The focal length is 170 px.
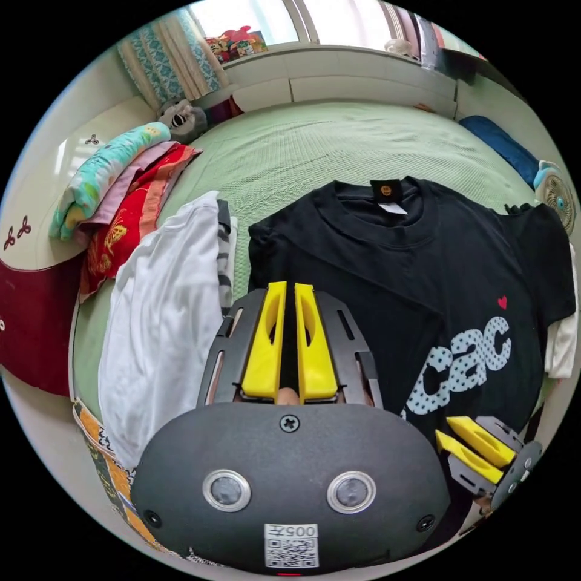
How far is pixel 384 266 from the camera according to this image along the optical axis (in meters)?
0.215

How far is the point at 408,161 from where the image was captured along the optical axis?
296 millimetres

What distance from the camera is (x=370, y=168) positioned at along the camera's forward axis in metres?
0.299

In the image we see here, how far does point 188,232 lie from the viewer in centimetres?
19.6

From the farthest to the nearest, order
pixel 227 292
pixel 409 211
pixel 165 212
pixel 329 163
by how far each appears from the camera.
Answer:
pixel 165 212 → pixel 329 163 → pixel 409 211 → pixel 227 292

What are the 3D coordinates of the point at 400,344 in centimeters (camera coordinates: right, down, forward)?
(13.3, 6.3, 18.2)

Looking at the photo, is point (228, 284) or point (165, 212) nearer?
point (228, 284)

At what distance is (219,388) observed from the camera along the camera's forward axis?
0.060 metres

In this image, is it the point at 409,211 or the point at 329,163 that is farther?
the point at 329,163

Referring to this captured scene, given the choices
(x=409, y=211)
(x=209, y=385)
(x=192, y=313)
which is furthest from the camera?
(x=409, y=211)

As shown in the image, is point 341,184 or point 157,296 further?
point 341,184

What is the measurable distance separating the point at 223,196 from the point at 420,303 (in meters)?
0.465

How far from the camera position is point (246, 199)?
12.91 inches

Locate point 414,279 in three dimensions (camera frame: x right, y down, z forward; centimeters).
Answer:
(16.9, -2.0, 20.3)

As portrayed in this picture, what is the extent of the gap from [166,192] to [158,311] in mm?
541

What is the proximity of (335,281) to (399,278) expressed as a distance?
0.297 ft

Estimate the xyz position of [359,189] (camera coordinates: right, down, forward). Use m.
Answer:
(0.122, -0.192, 0.265)

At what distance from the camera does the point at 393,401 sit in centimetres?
16.0

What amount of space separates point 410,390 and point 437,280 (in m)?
0.157

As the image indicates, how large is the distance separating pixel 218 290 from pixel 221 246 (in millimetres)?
77

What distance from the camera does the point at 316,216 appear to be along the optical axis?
0.260 meters

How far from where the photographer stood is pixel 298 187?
0.307 metres

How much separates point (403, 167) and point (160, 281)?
54.4cm
